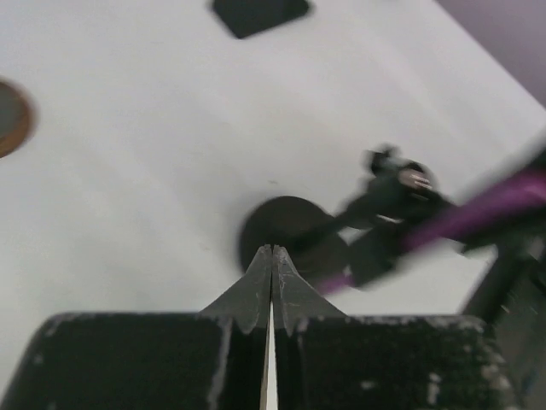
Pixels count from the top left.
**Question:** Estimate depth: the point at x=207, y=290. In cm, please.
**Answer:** about 30.3 cm

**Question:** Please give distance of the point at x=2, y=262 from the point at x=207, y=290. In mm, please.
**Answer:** about 163 mm

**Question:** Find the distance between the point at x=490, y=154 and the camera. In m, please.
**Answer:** about 0.499 m

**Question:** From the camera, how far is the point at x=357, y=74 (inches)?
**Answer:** about 18.6 in

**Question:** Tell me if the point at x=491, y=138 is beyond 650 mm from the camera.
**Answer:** no

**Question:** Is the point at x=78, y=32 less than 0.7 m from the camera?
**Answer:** yes

